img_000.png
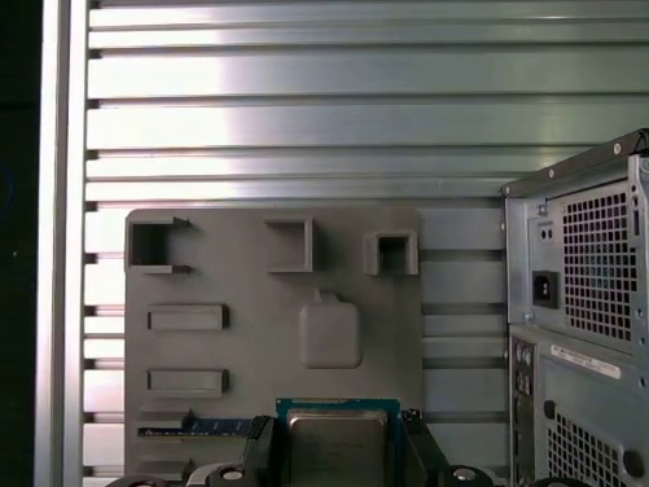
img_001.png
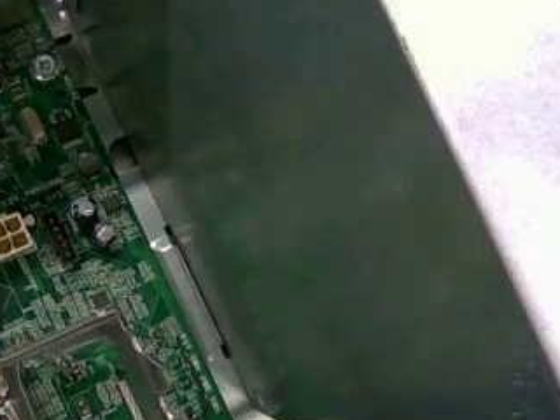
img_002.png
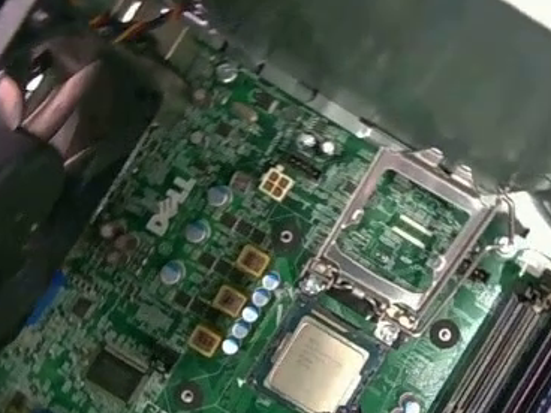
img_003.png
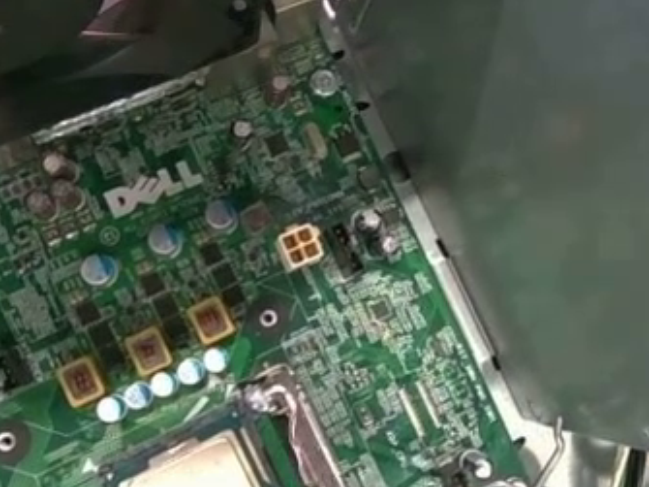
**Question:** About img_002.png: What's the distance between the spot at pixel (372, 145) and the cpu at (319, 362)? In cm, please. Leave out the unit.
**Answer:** 8.9

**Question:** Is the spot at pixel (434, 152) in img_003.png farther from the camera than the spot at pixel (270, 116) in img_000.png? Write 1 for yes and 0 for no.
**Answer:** 0

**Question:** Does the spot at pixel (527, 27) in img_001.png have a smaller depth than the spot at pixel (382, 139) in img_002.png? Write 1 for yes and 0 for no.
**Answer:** 1

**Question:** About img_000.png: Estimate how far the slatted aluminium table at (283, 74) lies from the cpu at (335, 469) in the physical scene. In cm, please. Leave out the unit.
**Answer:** 31.2

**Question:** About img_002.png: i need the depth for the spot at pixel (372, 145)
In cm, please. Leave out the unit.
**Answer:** 24.0

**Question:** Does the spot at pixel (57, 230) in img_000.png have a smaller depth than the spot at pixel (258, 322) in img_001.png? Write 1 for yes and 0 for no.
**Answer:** 0

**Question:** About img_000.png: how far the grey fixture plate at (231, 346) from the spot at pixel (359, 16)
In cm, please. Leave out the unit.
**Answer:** 26.9

